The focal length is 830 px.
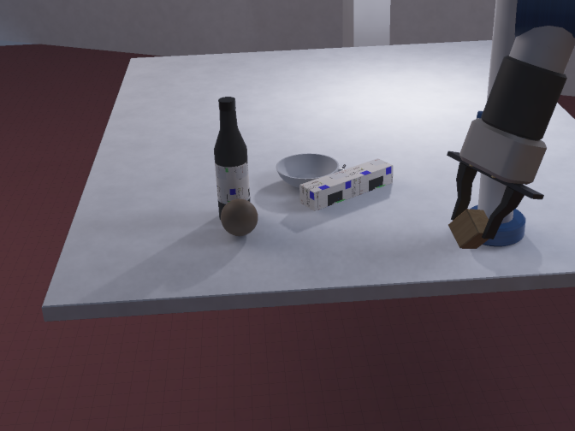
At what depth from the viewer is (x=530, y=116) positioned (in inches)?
34.81

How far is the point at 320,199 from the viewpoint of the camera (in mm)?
1569

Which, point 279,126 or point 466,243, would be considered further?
point 279,126

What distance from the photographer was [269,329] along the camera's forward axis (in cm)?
270.3

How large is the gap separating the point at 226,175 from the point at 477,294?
158.5 cm

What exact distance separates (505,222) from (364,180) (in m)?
0.30

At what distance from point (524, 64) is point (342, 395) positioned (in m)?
1.67

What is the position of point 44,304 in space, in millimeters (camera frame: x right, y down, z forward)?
(-383, 141, 1317)

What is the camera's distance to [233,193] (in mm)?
1509

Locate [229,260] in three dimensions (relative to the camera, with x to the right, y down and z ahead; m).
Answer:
(-0.098, 0.077, 1.420)

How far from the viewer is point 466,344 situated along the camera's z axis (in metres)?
2.60

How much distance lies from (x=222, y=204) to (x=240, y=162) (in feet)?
0.30

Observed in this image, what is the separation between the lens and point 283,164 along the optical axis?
170.2cm

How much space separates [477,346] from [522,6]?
186.5 cm

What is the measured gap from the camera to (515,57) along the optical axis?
889mm

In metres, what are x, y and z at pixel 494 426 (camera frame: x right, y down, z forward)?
(0.563, 0.574, 2.261)

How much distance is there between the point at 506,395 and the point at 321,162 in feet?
3.48

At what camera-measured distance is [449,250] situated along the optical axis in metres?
1.43

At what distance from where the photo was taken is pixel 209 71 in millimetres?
2372
